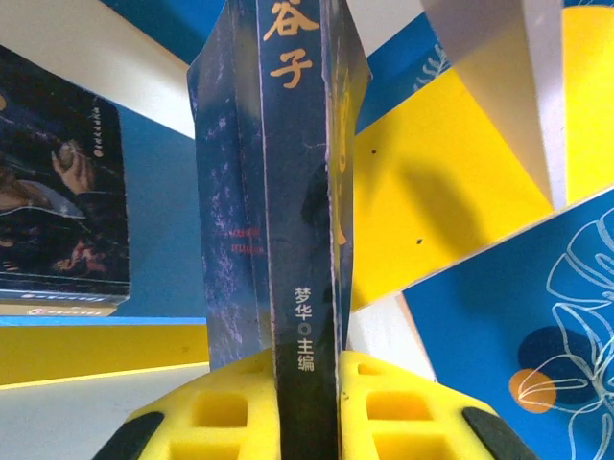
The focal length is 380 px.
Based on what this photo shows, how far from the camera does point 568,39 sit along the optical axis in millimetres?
360

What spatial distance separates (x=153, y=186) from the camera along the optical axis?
1.031 ft

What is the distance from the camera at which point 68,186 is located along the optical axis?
0.691 feet

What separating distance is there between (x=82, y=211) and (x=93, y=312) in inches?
2.28

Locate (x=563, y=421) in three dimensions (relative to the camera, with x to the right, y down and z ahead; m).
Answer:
(0.367, 0.275, 0.535)

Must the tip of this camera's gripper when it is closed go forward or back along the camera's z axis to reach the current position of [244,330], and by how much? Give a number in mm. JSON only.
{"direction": "forward", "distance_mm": 55}

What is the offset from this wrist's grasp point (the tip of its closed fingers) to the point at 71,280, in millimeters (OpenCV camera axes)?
(-122, -9, 98)

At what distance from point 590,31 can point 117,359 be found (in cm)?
54.1

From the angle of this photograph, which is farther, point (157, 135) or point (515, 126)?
point (157, 135)

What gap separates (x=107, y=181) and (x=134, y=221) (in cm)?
5.4

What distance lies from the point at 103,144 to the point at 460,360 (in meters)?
0.621

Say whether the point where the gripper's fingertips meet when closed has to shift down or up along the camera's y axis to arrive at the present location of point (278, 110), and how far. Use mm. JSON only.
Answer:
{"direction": "up", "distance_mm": 57}

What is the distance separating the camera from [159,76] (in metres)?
0.503

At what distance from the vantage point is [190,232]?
1.054 ft

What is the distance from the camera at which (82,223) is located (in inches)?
8.16

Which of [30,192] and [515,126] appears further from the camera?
[515,126]

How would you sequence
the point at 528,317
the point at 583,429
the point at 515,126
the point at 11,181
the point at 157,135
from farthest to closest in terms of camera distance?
the point at 528,317 → the point at 583,429 → the point at 157,135 → the point at 515,126 → the point at 11,181

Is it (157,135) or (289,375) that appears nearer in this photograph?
(289,375)

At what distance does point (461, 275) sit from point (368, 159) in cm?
34.2

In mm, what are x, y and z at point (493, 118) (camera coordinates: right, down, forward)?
(169, -101, 341)

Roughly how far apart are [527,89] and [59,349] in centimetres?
38.2

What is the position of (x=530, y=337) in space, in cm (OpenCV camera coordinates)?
(35.0, 17.1, 58.8)

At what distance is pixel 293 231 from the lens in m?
0.070

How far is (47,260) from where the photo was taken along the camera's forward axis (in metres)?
0.186

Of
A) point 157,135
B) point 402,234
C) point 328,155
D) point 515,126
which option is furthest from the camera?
point 402,234

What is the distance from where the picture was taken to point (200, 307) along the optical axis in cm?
28.8

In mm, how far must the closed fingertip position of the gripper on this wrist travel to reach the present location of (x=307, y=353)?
25
